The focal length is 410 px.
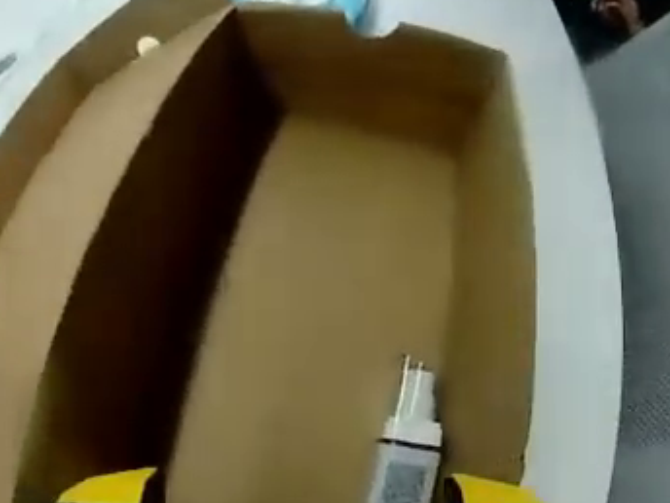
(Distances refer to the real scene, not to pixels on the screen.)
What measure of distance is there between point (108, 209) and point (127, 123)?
0.06 m

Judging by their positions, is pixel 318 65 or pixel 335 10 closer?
pixel 335 10

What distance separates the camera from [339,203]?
240 millimetres

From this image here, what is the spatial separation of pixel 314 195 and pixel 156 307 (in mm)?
112

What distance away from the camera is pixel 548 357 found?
21.3 cm

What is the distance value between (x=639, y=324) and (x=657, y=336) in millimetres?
20

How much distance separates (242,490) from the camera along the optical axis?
0.545 ft

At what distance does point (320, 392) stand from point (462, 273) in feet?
0.32

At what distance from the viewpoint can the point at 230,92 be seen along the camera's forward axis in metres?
0.21

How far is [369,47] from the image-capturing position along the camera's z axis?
0.21m

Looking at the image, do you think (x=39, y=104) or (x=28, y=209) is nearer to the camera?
(x=28, y=209)

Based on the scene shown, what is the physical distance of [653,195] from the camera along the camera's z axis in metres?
0.27

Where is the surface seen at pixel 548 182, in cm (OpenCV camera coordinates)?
(15.8, -5.4, 27.2)

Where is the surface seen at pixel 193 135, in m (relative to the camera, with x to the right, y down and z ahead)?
(-0.067, -0.057, 0.185)

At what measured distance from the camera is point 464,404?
16.0cm

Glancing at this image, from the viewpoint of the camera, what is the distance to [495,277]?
0.17 metres

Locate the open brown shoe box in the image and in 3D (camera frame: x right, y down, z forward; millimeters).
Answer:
(306, 268), at (-15, 9, 220)

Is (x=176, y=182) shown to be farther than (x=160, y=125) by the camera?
Yes
